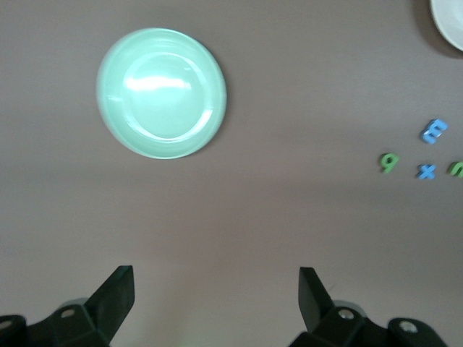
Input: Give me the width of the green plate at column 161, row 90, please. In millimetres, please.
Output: That'd be about 205 millimetres.
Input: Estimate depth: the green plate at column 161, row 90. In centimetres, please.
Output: Roughly 46.1 centimetres.
